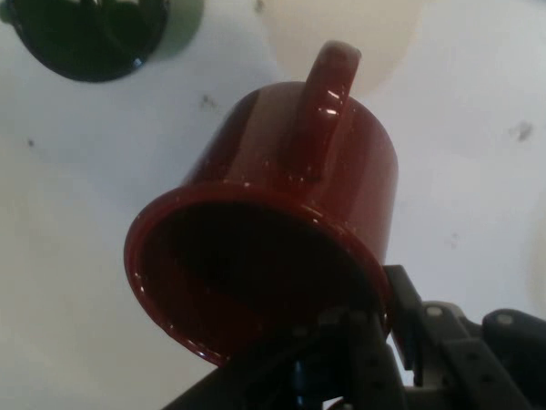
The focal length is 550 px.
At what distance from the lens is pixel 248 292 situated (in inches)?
8.98

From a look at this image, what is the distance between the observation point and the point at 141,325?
1.327ft

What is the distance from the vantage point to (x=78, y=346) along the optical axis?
0.422m

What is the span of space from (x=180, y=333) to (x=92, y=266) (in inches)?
8.26

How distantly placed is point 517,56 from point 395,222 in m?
0.114

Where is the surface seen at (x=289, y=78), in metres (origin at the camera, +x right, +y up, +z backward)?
(0.010, 0.074, -0.322)

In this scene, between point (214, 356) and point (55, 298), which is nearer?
point (214, 356)

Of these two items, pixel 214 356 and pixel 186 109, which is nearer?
pixel 214 356

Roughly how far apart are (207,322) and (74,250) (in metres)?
0.208

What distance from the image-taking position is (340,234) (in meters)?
0.150

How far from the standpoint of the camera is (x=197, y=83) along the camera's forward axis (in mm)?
333

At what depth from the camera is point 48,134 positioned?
1.182 ft

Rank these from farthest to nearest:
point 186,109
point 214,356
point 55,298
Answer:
point 55,298
point 186,109
point 214,356

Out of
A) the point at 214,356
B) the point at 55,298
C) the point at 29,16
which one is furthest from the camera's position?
the point at 55,298

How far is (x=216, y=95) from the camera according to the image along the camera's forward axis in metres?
0.333

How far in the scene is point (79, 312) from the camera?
0.406 meters

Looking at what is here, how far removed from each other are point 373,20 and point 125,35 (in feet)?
0.446

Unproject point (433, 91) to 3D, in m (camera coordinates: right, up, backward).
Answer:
(0.090, 0.063, -0.309)

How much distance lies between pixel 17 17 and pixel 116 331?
0.741 ft

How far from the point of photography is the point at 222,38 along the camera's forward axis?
0.322 meters

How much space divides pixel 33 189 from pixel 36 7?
130mm

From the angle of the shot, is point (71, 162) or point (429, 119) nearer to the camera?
point (429, 119)

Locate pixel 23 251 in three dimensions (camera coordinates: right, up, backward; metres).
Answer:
(-0.176, -0.033, -0.394)
